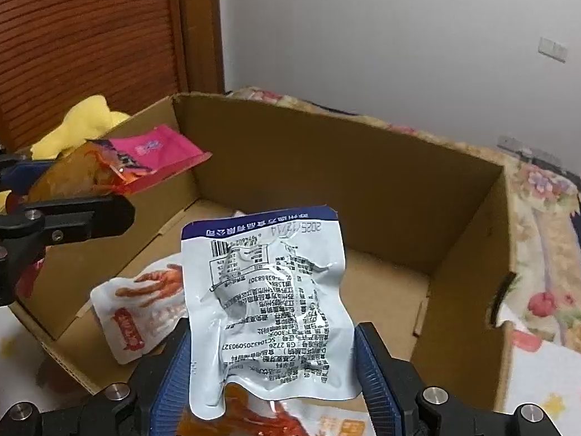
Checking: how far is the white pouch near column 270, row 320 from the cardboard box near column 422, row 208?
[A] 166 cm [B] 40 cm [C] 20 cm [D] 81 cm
[C] 20 cm
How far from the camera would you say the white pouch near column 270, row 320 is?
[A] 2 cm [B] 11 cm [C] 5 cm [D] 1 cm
[B] 11 cm
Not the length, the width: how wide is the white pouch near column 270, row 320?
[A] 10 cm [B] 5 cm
[B] 5 cm
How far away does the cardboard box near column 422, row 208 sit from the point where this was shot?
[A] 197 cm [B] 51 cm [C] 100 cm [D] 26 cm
[D] 26 cm
